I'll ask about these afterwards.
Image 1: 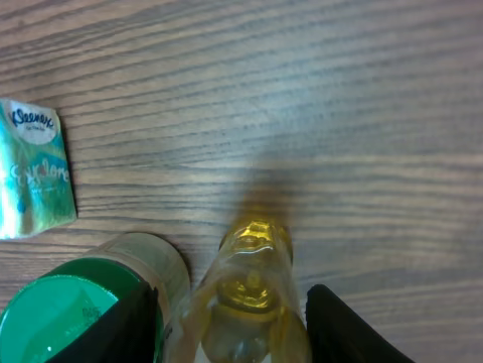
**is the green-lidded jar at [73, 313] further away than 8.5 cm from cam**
yes

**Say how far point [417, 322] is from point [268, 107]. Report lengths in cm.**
16

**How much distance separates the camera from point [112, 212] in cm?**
22

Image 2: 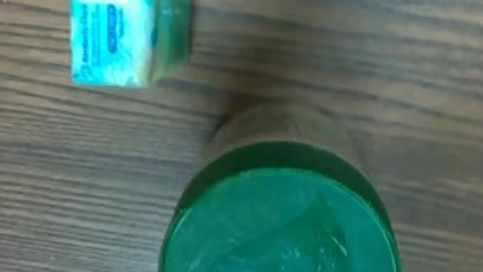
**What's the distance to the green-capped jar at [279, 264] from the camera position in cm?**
14

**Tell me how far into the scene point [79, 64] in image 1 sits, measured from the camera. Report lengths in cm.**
21

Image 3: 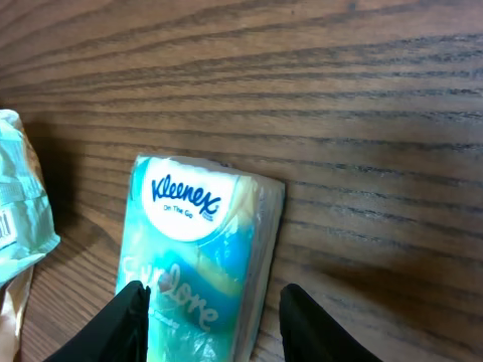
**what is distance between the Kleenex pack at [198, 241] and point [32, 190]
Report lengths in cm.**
10

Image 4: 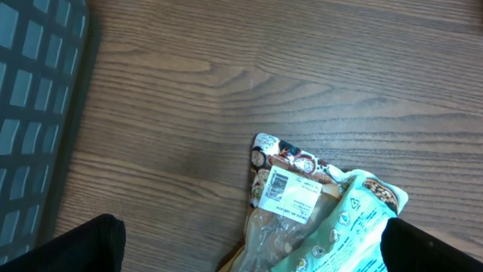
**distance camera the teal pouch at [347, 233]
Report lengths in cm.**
22

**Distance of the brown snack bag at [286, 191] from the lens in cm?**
24

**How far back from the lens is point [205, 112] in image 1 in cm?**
21

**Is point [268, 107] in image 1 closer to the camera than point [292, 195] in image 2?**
no

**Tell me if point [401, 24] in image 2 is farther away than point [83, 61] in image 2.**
yes

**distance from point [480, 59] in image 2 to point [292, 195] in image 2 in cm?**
11

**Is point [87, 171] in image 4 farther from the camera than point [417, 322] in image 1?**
yes

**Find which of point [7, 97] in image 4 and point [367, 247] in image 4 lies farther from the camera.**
point [367, 247] in image 4

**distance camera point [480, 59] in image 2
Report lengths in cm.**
21

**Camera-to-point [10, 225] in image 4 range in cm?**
21

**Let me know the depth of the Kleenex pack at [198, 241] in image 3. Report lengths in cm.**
10

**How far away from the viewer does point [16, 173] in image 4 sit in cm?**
21

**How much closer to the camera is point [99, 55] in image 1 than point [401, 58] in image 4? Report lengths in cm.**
6

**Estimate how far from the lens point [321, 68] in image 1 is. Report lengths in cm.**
20

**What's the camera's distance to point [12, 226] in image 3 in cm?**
14

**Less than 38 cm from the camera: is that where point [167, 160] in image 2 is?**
yes

